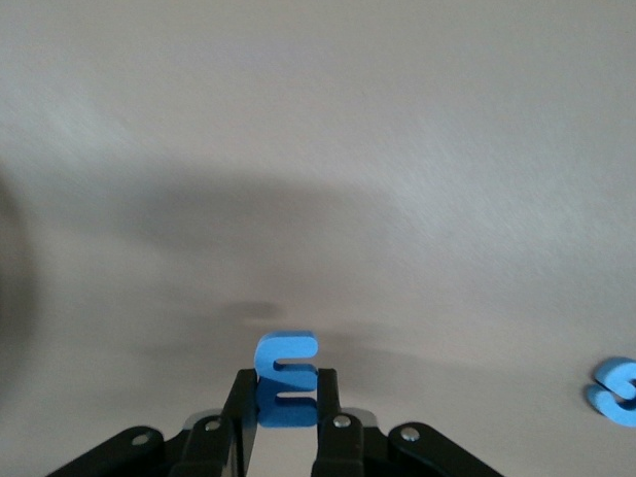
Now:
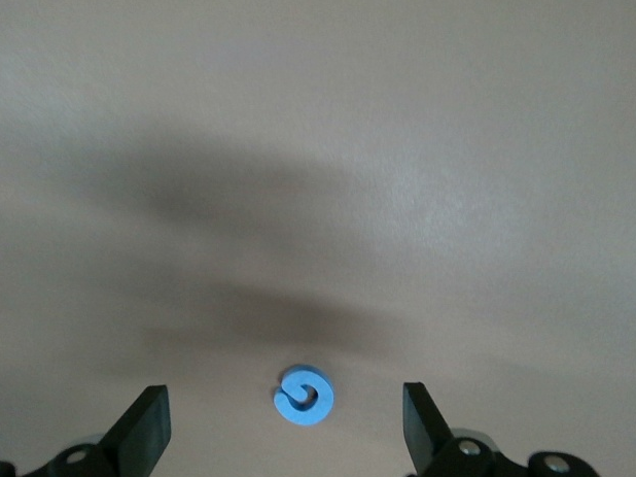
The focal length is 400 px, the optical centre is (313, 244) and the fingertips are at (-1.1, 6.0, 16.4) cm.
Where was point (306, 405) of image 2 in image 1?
[634, 403]
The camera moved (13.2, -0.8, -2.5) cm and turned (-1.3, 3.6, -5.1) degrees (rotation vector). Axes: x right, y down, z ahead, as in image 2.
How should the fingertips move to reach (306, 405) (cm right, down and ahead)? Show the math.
Match in image 1: (634, 403)
Lens distortion: small
Corrected for the turn = (634, 403) rotated by (1.3, -3.6, 5.1) degrees = (578, 411)
Shift in x = 578 - 306 = 272 px
Pixels from centre = 578 - 313 = 265 px
Depth = (focal length * move right - pixels from centre * move ahead) / shift = (400 * 13.2 - 265 * (-2.5)) / 272 = (5280 - (-662.5)) / 272 = 5942.5 / 272 = 21.8 cm
Right of the camera = (x - centre x) * depth / focal length = (306 - 313) * 21.8 / 400 = -0.4 cm
Down from the camera = (y - centre y) * depth / focal length = (405 - 244) * 21.8 / 400 = 8.8 cm
From the fingertips = (right, down, depth) - fingertips = (-0.4, 8.8, 21.8) - (-1.1, 6.0, 16.4) = (0.7, 2.8, 5.4) cm
Would closing now pinch that exact spot? no
